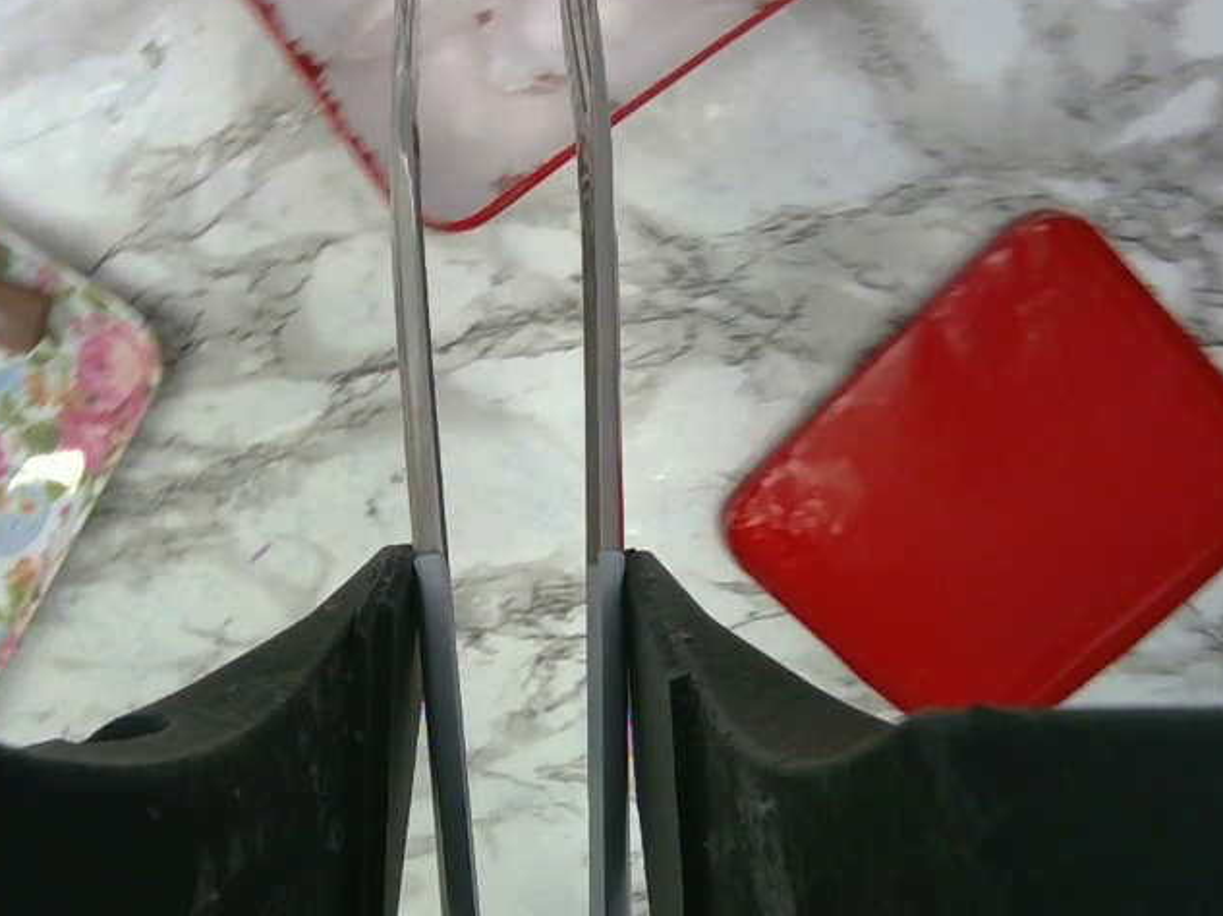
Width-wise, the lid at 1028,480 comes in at 18.8 centimetres.
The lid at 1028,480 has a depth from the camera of 34.8 centimetres.
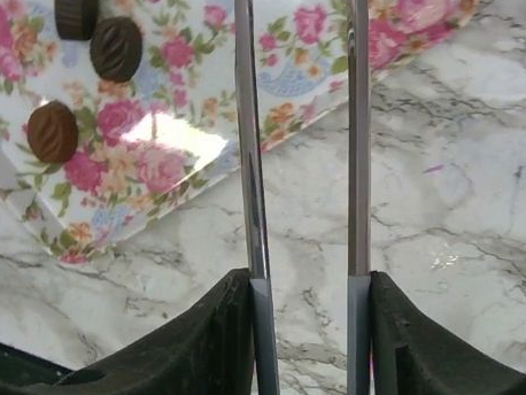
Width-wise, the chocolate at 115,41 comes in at 2.7 centimetres.
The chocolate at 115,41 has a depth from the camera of 26.5 centimetres.
